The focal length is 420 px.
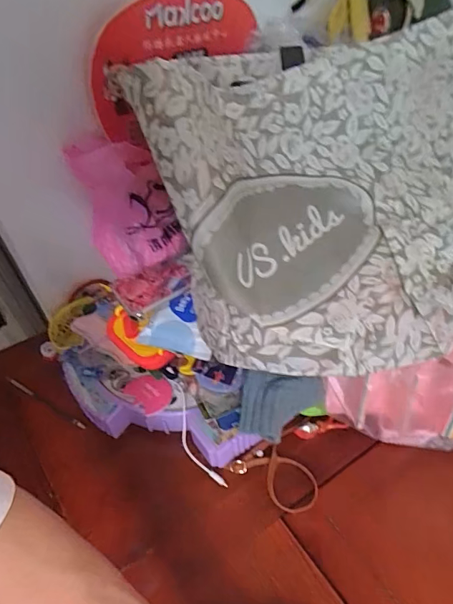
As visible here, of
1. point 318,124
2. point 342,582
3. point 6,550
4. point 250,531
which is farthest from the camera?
point 318,124

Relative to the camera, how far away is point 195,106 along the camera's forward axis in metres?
0.36

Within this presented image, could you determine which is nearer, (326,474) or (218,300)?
(218,300)

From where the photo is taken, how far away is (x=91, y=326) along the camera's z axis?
54.4 centimetres

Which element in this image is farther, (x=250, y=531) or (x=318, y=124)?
(x=318, y=124)

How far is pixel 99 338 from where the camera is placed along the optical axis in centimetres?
53.3

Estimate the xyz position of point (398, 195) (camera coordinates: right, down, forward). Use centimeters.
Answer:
(18.4, -10.8, 44.0)

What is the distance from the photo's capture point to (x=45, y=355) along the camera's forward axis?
0.59m

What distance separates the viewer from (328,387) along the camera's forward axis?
1.508 ft

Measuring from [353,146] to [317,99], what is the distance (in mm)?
60

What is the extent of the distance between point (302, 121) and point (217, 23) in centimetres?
14.9

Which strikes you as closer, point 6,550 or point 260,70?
point 6,550

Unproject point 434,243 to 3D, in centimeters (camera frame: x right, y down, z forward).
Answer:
(21.4, -5.6, 41.3)

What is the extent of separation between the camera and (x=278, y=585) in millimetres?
369

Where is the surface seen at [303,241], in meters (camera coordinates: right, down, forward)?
(0.082, -0.056, 0.427)

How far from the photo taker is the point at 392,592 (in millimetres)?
358

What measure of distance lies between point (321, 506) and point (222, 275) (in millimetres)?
275

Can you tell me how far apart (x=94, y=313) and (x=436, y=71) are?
1.574 ft

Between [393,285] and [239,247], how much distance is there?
15.6 cm

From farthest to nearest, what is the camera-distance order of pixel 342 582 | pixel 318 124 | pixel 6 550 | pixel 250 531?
1. pixel 318 124
2. pixel 250 531
3. pixel 342 582
4. pixel 6 550

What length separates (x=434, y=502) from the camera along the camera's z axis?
41.9cm

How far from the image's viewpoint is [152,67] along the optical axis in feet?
1.09

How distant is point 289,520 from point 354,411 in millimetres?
140
